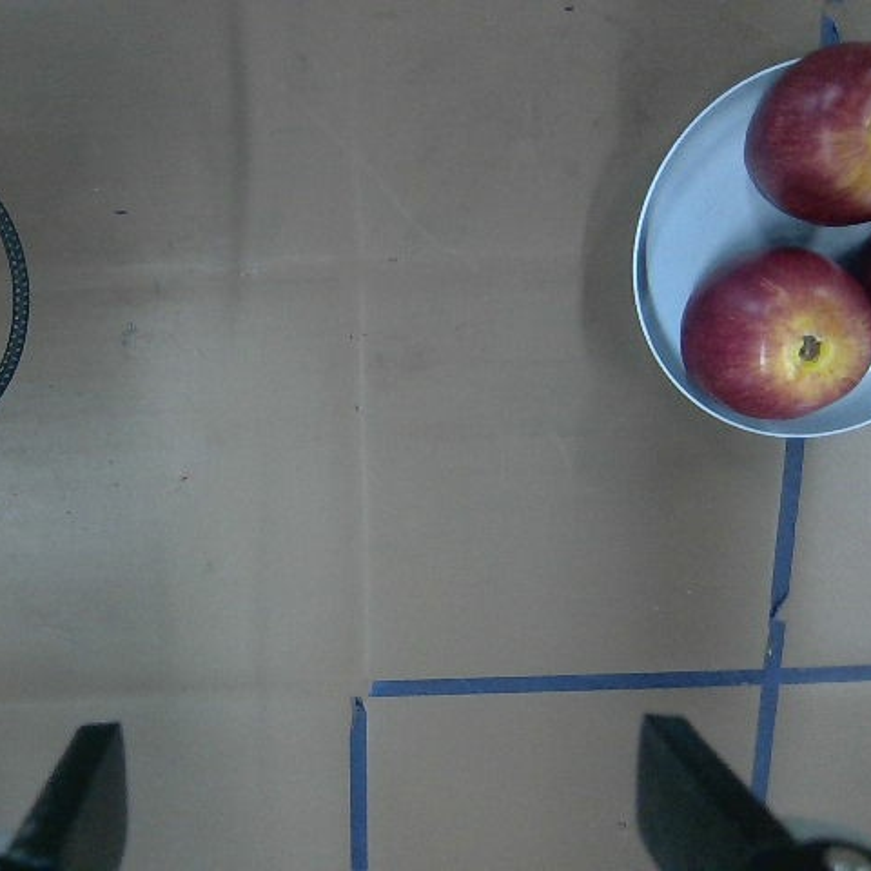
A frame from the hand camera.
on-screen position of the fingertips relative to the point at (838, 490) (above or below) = Below.
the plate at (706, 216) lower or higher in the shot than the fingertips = Higher.
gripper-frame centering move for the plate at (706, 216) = 180 mm right; 140 mm up.
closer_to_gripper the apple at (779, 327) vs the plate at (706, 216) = The apple.
